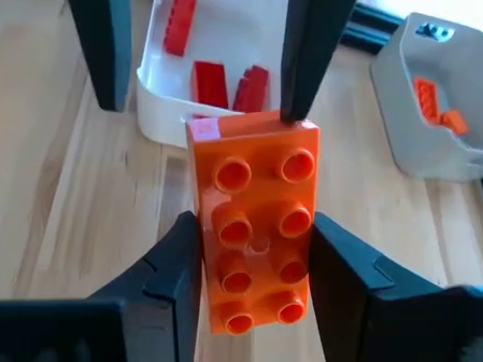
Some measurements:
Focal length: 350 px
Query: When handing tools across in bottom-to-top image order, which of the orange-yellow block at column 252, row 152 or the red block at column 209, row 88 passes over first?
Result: The orange-yellow block
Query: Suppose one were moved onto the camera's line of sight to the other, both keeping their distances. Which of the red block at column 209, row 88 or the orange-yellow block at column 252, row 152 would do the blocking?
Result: The orange-yellow block
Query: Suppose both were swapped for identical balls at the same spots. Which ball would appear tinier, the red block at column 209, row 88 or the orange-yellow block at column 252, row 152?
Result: The red block
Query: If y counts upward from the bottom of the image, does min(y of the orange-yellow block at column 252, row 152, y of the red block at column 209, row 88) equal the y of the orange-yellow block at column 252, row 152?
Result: Yes
